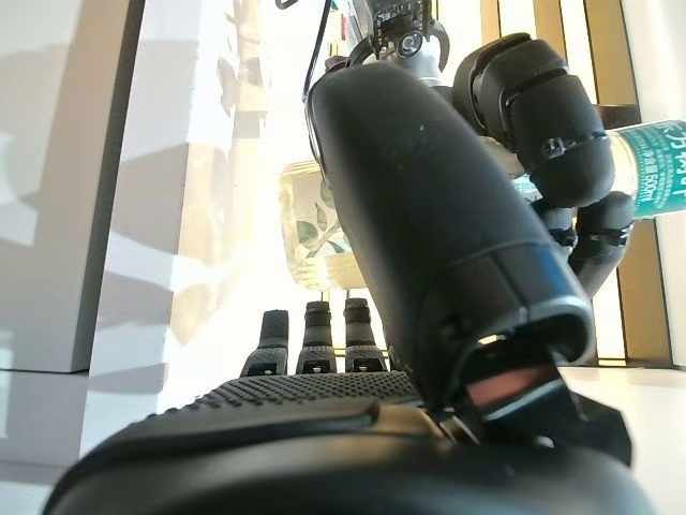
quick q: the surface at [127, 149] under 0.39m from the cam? yes
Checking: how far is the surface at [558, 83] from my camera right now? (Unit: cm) 9.4cm
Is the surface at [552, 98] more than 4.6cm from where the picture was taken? yes
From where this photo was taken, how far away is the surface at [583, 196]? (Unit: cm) 9.1cm
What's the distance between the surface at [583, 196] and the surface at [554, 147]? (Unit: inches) 0.6in
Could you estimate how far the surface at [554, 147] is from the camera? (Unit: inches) 3.6in
